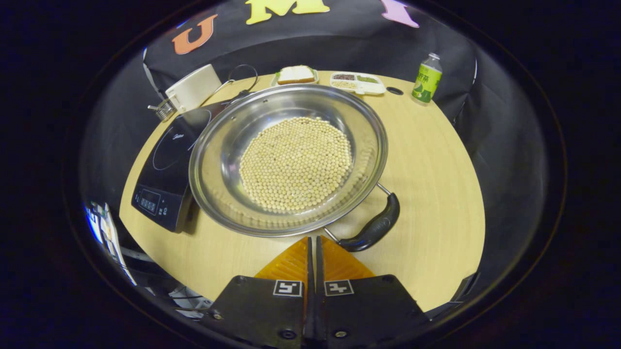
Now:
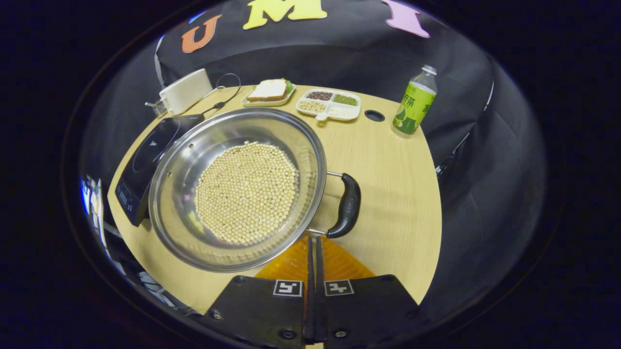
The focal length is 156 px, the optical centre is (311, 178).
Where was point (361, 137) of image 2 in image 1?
[393, 106]
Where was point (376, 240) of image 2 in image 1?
[440, 177]
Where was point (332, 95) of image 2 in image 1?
[354, 76]
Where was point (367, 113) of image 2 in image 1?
[388, 89]
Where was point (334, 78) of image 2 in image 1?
[345, 64]
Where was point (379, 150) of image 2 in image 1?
[412, 115]
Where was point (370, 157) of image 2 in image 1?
[409, 120]
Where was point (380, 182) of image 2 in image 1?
[424, 137]
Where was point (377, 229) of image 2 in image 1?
[437, 169]
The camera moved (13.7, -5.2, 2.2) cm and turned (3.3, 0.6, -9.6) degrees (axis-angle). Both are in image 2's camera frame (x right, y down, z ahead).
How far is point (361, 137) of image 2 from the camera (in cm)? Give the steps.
Same point in image 1: (393, 106)
Lens distortion: too large to triangulate
Estimated depth ~ 31.0 cm
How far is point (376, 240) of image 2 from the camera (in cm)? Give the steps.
Same point in image 1: (440, 177)
Lens distortion: too large to triangulate
Estimated depth ~ 19.4 cm
